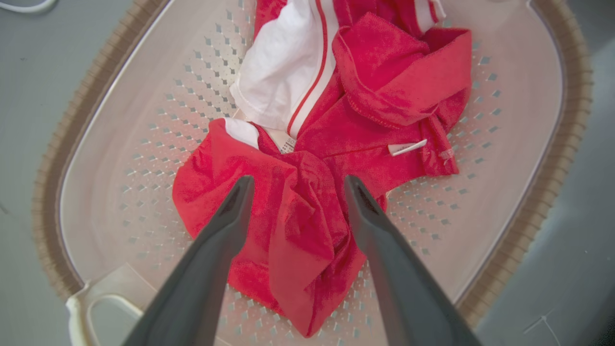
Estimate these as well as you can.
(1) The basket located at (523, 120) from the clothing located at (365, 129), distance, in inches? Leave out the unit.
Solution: 3.8
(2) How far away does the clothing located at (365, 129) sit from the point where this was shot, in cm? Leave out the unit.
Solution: 18.5
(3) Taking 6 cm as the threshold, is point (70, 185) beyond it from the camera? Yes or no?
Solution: Yes.
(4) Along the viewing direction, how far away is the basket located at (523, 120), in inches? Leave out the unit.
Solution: 5.3
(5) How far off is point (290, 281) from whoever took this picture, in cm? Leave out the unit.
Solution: 15.2
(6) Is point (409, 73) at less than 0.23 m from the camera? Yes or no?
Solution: Yes.
